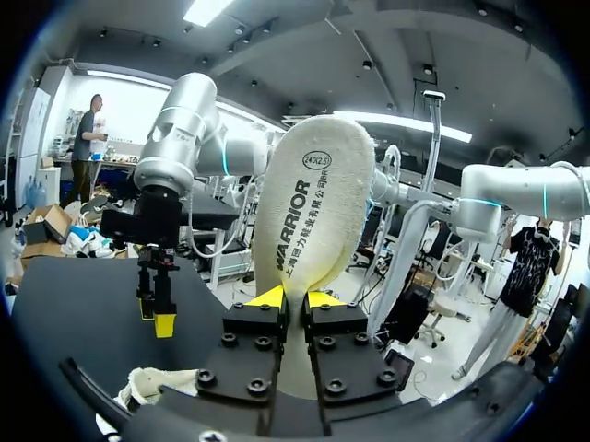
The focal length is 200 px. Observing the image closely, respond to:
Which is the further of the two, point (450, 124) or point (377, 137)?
point (377, 137)

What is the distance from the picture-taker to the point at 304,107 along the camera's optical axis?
187.35 inches

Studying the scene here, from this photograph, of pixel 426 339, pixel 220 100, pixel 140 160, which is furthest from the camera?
pixel 220 100

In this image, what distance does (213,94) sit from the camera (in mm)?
282

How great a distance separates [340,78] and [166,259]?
426.5cm

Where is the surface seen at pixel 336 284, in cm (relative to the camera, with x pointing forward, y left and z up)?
(242.9, -52.7, -90.6)

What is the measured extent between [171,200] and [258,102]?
533.7 cm

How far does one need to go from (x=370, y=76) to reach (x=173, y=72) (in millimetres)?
4068

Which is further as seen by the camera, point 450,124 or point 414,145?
point 414,145

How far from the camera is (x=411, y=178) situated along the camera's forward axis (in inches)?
192.43

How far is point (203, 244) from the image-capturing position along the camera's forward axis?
1.881 metres

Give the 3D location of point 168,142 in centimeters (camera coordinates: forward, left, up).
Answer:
(20.7, 17.4, 10.0)

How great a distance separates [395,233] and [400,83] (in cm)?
298.2

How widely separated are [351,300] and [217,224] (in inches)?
68.06

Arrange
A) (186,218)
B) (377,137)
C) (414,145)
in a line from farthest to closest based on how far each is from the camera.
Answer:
(377,137)
(414,145)
(186,218)

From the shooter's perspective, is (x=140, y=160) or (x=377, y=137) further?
(x=377, y=137)

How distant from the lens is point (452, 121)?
2.710 meters

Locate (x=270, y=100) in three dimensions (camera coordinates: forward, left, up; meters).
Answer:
(4.709, 0.735, 3.222)

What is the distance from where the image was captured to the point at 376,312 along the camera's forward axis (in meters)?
0.870

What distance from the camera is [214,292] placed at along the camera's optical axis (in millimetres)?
1582

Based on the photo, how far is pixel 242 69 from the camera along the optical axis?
137.49 inches

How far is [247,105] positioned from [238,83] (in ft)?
2.232

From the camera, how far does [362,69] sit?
263.2 centimetres
